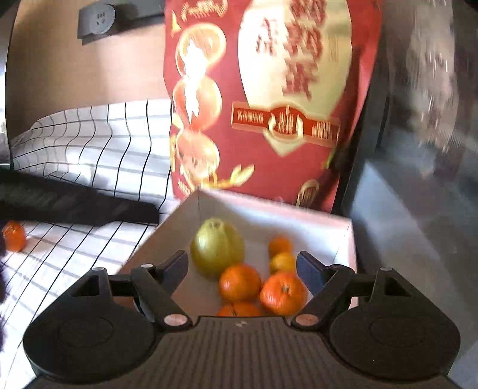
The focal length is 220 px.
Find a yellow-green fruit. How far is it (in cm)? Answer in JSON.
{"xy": [218, 245], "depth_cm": 21.3}
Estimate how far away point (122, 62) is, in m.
0.303
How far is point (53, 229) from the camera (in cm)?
27.7
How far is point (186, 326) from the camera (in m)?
0.053
